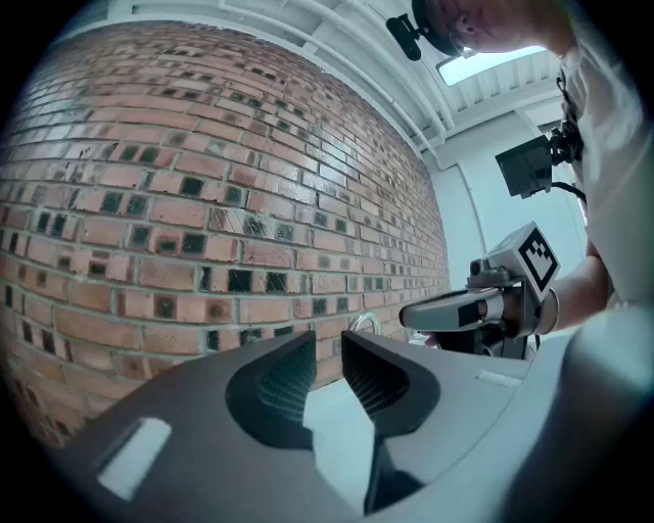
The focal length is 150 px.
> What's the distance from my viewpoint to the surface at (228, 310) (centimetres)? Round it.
I'd say 27 cm.
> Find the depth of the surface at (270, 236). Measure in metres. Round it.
I'd say 0.34 m.
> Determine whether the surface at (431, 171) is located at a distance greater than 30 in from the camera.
Yep.
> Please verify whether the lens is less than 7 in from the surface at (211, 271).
Nope.
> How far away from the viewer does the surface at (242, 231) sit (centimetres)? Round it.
Around 30 cm.
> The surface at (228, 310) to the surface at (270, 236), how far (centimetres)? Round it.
Around 18 cm, point to point.
